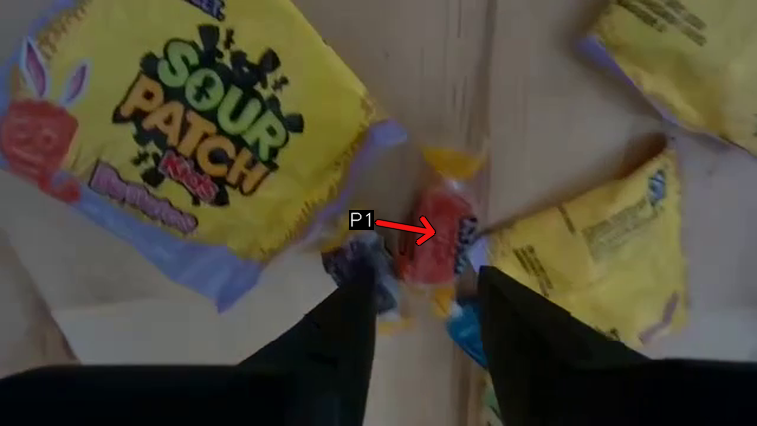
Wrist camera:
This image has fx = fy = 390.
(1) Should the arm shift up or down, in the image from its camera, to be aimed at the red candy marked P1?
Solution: up
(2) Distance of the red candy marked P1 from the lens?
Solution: approx. 0.112 m
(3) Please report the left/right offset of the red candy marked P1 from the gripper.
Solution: right by 0.004 m
